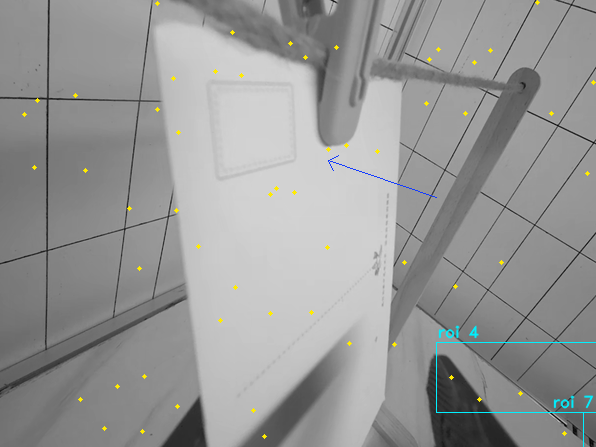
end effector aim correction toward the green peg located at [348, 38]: 4 mm right / 81 mm up.
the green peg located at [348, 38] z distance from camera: 72 mm.
